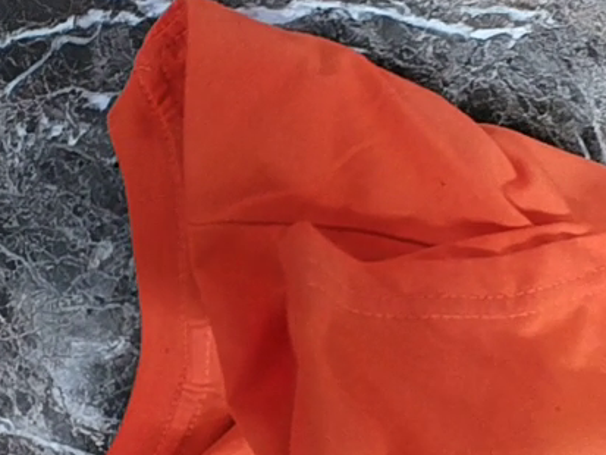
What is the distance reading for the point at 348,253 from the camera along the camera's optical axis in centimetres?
15.3

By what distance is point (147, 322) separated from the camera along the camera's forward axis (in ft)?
0.55

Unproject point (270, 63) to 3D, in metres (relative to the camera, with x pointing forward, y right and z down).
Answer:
(0.149, -0.010, -0.050)

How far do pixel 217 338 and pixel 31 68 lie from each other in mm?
122

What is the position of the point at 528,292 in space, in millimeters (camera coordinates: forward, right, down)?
(158, 77, 22)

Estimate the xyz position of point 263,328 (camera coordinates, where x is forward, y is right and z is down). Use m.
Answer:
(0.148, -0.012, 0.030)

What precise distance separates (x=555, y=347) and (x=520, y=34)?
0.391 ft

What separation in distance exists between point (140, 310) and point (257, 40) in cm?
10.0

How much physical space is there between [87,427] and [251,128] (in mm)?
128

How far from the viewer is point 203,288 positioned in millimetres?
152

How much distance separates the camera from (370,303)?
0.15 m

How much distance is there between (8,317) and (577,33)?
0.25 m

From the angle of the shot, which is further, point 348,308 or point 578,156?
point 578,156

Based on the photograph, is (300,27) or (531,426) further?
(300,27)

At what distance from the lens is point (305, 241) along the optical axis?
5.78 inches

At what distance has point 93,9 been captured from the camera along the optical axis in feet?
0.54

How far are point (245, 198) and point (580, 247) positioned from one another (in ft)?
0.38

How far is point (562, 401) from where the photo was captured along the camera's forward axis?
0.506 feet

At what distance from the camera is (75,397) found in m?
0.17

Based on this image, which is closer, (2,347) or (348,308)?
(348,308)

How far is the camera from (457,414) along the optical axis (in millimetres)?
144
